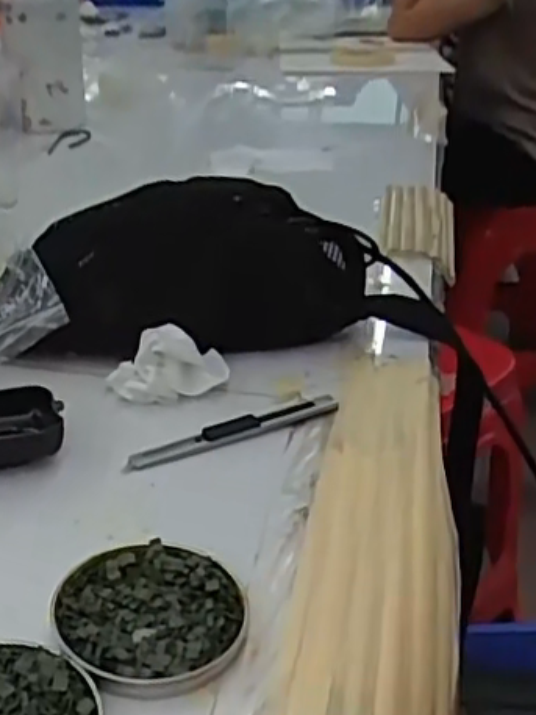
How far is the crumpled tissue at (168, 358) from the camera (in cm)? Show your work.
Edges: (106, 377), (229, 377)
True size ≈ 7.4 cm
Size in pixels = 229 − 106 = 123 px
Focal length ≈ 890 px
Depth = focal length × true size / size in pixels = 890 × 7.4 / 123 = 53.5 cm
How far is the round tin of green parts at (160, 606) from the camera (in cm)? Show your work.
Edges: (50, 614), (246, 614)
True size ≈ 8.0 cm
Size in pixels = 246 − 50 = 196 px
Depth = focal length × true size / size in pixels = 890 × 8.0 / 196 = 36.3 cm
